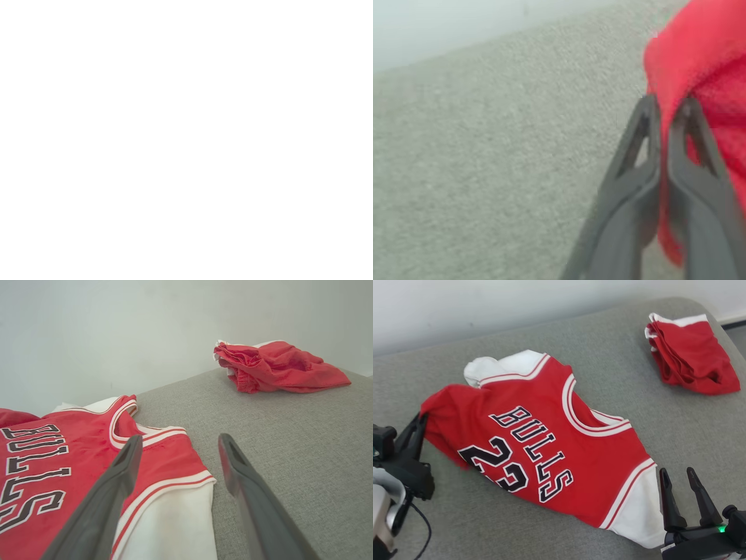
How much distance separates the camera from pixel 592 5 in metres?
0.447

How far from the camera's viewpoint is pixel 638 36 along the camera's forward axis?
255 millimetres

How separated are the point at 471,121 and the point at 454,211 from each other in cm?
5.2

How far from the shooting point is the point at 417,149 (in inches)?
8.54

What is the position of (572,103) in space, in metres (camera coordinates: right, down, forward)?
(0.006, -0.018, 0.218)

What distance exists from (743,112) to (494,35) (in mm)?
357

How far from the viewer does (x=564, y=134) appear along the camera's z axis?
20.3 centimetres

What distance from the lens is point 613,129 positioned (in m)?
0.199

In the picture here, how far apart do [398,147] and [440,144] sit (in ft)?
0.065

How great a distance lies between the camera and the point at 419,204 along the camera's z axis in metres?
0.193

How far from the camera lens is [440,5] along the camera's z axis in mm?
407

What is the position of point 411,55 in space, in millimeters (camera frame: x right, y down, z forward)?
(-128, -76, 428)

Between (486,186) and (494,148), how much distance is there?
0.066ft

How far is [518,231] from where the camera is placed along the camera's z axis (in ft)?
0.570

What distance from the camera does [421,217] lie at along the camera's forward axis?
0.617 ft

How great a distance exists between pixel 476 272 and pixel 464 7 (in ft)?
0.987

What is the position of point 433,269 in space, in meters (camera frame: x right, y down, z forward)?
(-0.042, 0.044, 0.171)

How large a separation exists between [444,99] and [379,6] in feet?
0.643
